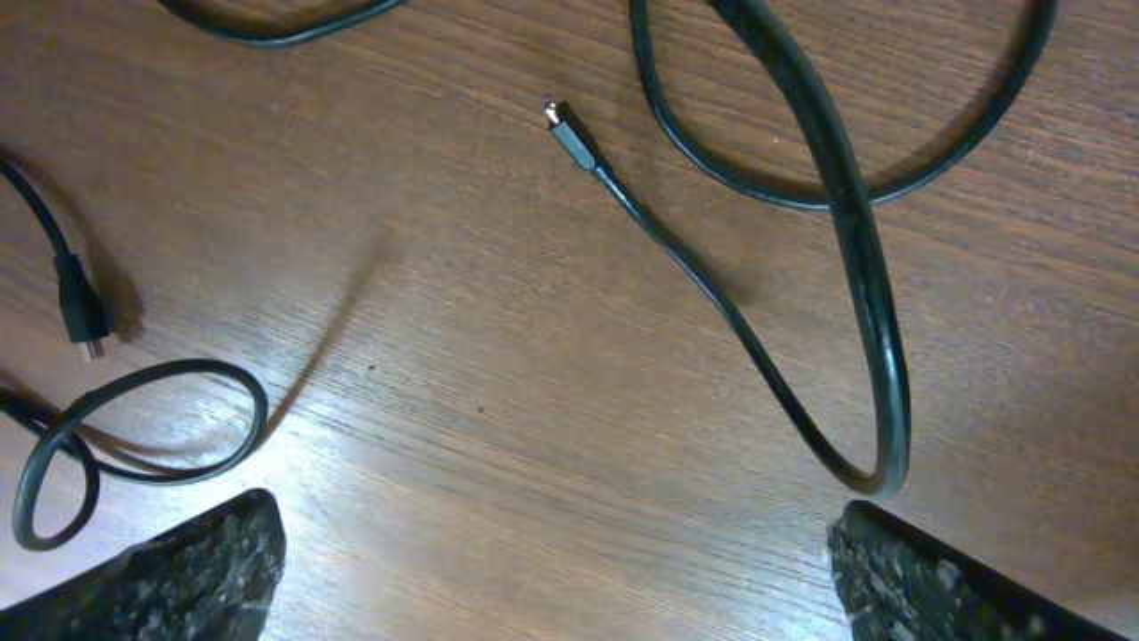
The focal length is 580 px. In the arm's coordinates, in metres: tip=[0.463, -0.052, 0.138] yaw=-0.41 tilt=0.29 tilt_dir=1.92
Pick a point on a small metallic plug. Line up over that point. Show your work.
Small metallic plug: pixel (565, 123)
Spot straight below the gripper: (641, 321)
Offset right in the picture ≈ -0.031 m
Offset up in the picture ≈ 0.075 m
Picture right, in the arm's axes = (cos(yaw), sin(yaw)) = (cos(-0.41), sin(-0.41)) = (0.917, -0.399)
Picture up, in the arm's axes = (-sin(yaw), cos(yaw)) = (0.399, 0.917)
Move = offset right * picture right + offset up * picture up = -0.031 * (0.917, -0.399) + 0.075 * (0.399, 0.917) = (0.001, 0.081) m
Target = tip + move = (0.463, -0.052) + (0.001, 0.081) = (0.464, 0.029) m
Distance to move = sqrt(0.001^2 + 0.081^2) = 0.081 m
Lined up already (within 0.02 m)? 0.081 >= 0.02, so no
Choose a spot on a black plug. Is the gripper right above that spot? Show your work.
Black plug: pixel (79, 321)
Spot straight below the gripper: (641, 321)
Offset right in the picture ≈ -0.274 m
Offset up in the picture ≈ -0.016 m
Picture right, in the arm's axes = (cos(yaw), sin(yaw)) = (cos(-0.41), sin(-0.41)) = (0.917, -0.399)
Picture up, in the arm's axes = (-sin(yaw), cos(yaw)) = (0.399, 0.917)
Move = offset right * picture right + offset up * picture up = -0.274 * (0.917, -0.399) + (-0.016) * (0.399, 0.917) = (-0.258, 0.095) m
Target = tip + move = (0.463, -0.052) + (-0.258, 0.095) = (0.205, 0.043) m
Distance to move = sqrt((-0.258)^2 + 0.095^2) = 0.275 m
Lined up (within 0.02 m)? 0.275 >= 0.02, so no
